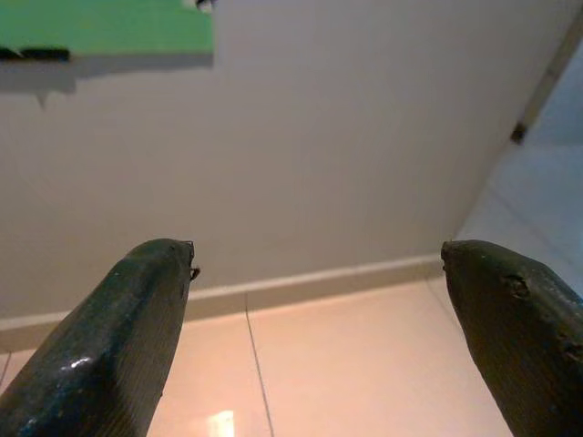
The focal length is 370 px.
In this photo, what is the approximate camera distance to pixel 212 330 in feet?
3.018

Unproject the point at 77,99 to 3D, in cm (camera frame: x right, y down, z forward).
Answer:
(-31.8, -17.4, 54.8)

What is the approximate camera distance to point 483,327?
0.271 feet

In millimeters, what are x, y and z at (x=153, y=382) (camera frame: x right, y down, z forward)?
(-27, 33, 74)

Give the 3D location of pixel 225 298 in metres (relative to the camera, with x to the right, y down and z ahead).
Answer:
(-0.162, 0.201, 0.912)

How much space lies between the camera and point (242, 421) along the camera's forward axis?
0.800 meters

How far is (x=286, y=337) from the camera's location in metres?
0.918

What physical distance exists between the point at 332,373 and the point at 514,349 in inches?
34.01

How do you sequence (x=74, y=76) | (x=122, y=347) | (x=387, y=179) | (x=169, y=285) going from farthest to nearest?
(x=387, y=179)
(x=74, y=76)
(x=169, y=285)
(x=122, y=347)

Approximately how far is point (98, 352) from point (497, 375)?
0.253 feet

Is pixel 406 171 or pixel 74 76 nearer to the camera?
pixel 74 76

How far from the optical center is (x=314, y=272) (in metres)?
0.957

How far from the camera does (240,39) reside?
54.4 centimetres

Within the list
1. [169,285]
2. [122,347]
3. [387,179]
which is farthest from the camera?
[387,179]

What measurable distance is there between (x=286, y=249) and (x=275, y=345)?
23.8cm

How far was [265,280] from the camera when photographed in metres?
0.931

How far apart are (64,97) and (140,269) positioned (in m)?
0.589

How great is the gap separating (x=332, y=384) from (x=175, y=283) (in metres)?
0.856

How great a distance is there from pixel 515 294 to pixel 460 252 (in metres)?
0.023

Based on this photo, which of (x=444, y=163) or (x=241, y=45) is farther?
(x=444, y=163)

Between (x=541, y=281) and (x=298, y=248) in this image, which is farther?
(x=298, y=248)

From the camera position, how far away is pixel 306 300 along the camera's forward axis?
992 millimetres

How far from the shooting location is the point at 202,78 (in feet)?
1.864
